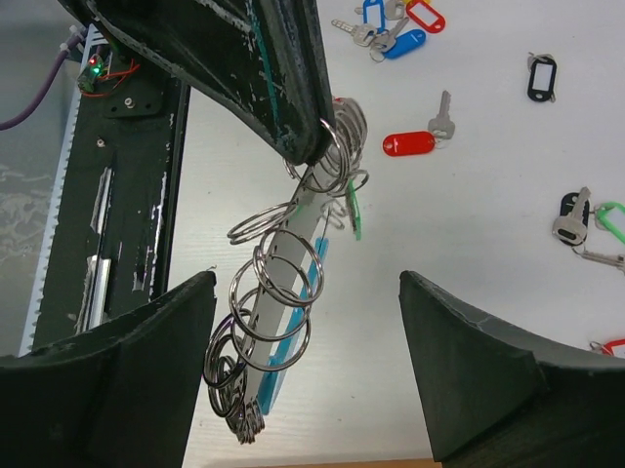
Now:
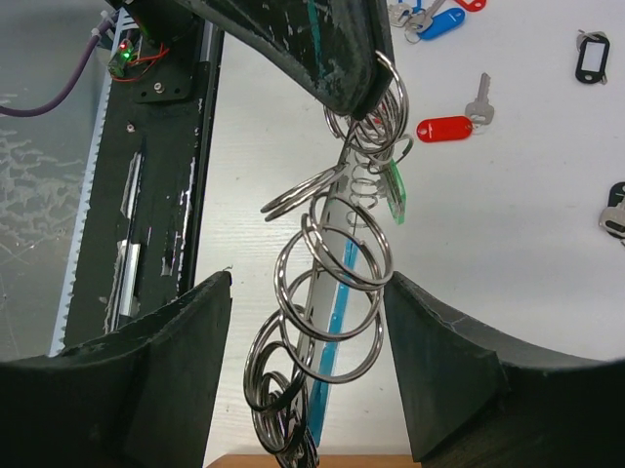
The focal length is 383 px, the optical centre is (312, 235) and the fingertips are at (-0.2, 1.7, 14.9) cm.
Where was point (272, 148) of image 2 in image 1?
[243, 163]
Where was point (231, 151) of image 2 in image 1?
[203, 165]
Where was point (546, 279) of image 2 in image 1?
[505, 284]
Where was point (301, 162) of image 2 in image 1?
[272, 177]
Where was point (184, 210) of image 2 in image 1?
[155, 224]
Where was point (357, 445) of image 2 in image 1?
[331, 453]
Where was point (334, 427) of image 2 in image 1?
[306, 436]
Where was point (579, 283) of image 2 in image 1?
[536, 287]
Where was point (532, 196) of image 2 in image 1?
[491, 206]
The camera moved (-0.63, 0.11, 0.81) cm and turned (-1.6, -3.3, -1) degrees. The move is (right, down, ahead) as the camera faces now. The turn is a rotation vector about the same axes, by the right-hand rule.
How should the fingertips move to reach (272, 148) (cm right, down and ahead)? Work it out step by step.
Match in image 1: (243, 163)
Lens distortion: small
With the camera's turn undone = (243, 163) rotated by (1.6, 3.3, 1) degrees = (267, 152)
Shift in x = 267 - 272 = -5 px, too small to triangulate
Depth ≈ 37.5 cm
Right of the camera = (x - centre x) · depth / focal length = (272 - 312) · 37.5 / 383 = -3.9 cm
Down from the camera = (y - centre y) · depth / focal length = (148 - 235) · 37.5 / 383 = -8.5 cm
Offset = (right, down, depth) - fingertips = (-3.9, -8.5, 37.5) - (-0.2, 1.7, 14.9) = (-3.7, -10.2, 22.6) cm
Between the fingers? no
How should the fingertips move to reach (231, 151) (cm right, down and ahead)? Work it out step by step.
Match in image 1: (203, 165)
Lens distortion: small
With the camera's turn undone = (203, 165) rotated by (1.6, 3.3, 1) degrees = (227, 153)
Shift in x = 227 - 231 = -4 px, too small to triangulate
Depth ≈ 38.4 cm
Right of the camera = (x - centre x) · depth / focal length = (231 - 312) · 38.4 / 383 = -8.1 cm
Down from the camera = (y - centre y) · depth / focal length = (151 - 235) · 38.4 / 383 = -8.4 cm
Offset = (right, down, depth) - fingertips = (-8.1, -8.4, 38.4) - (-0.2, 1.7, 14.9) = (-7.9, -10.1, 23.5) cm
Between the fingers? no
